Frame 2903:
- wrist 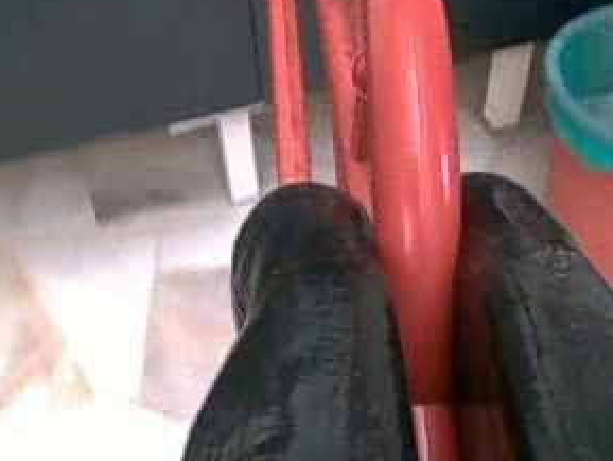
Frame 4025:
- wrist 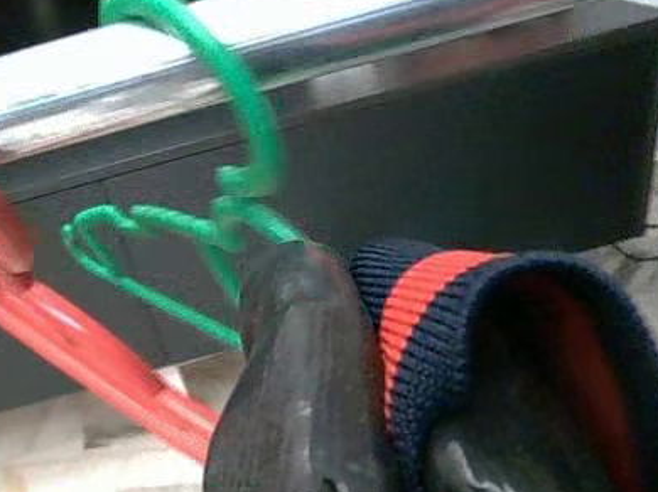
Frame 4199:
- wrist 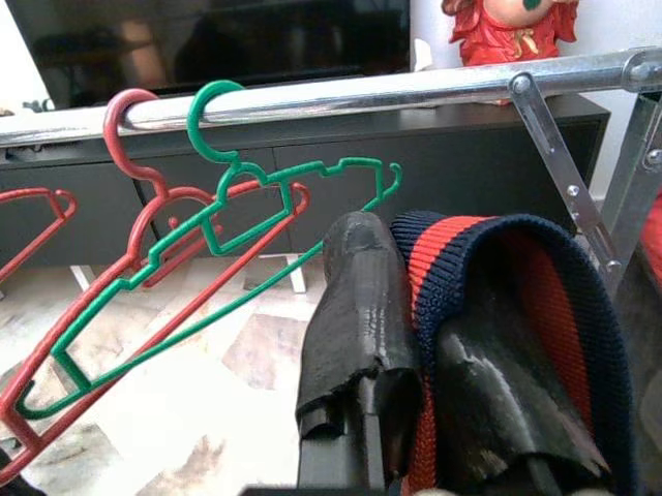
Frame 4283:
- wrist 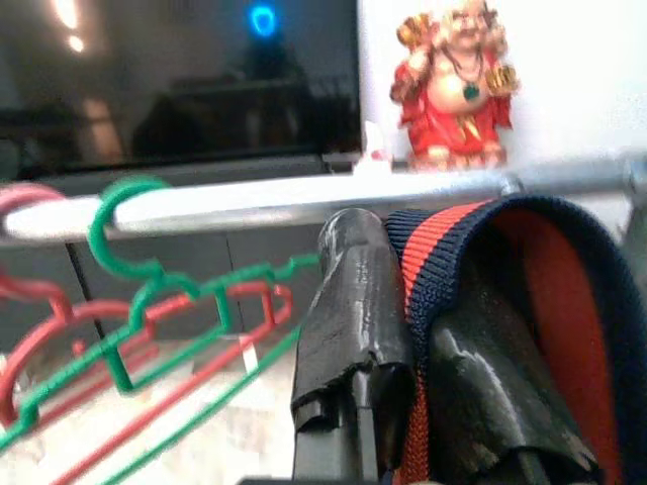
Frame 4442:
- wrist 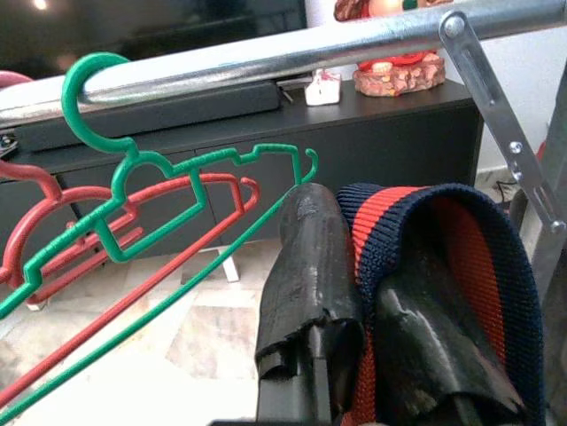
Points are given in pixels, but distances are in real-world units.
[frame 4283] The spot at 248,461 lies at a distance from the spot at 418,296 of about 106.3 centimeters.
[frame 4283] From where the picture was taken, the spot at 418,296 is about 6.3 centimeters away.
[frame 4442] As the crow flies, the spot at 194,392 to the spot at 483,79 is 95.1 centimeters.
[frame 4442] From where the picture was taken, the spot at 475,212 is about 6.9 centimeters away.
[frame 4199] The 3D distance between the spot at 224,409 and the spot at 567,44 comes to 131.9 centimeters.
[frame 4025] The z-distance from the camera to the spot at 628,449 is 7.1 centimeters.
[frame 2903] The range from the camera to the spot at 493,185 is 8.7 centimeters.
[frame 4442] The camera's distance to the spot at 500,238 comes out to 6.7 centimeters.
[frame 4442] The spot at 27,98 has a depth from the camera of 21.0 centimeters.
